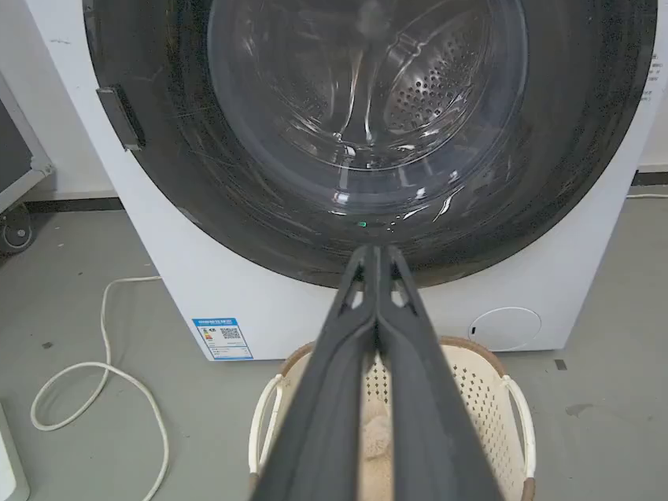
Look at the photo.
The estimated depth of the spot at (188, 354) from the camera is 761 millimetres.
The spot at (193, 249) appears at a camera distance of 530 millimetres.
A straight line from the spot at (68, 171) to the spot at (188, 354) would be 761 millimetres long.
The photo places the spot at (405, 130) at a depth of 428 millimetres.
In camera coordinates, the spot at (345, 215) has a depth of 457 millimetres.
